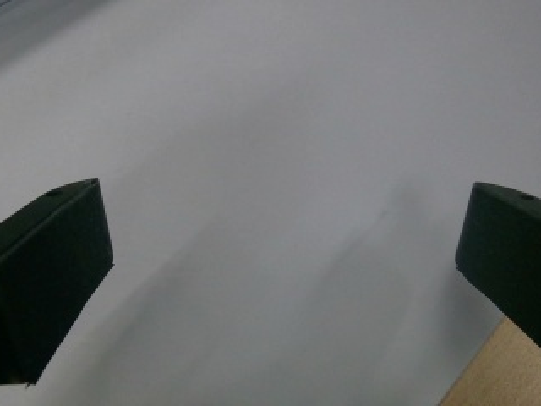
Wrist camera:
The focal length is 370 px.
Seen from the camera, the point at (65, 164) lies at a depth of 13.7 centimeters.
From where the picture was taken, the point at (240, 31) is about 16.3 centimeters away.
The distance between the lens and the point at (411, 17) is 16.2 centimeters.
The estimated depth of the point at (97, 193) from the camera is 8.5 centimeters.
From the viewpoint, the point at (27, 54) is farther than the point at (291, 208) by approximately 3.7 centimeters.
The estimated distance from the point at (291, 208) to the point at (97, 193) is 6.3 centimeters.
From the lens, the point at (531, 153) is about 13.2 centimeters away.
